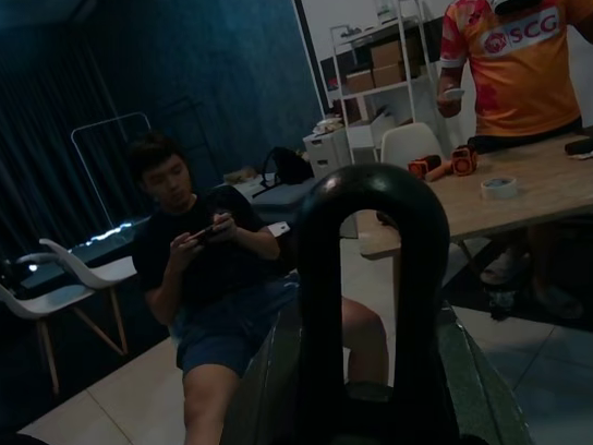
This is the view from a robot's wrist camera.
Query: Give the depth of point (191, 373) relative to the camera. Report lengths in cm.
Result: It's roughly 108.6 cm from the lens.
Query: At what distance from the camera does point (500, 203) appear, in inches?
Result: That's 39.9 in.
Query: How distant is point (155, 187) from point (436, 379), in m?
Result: Just about 1.308 m.
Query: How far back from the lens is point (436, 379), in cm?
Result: Somewhere near 7.2 cm.
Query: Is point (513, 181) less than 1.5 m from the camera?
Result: yep
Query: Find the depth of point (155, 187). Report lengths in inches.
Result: Close to 51.2 in.
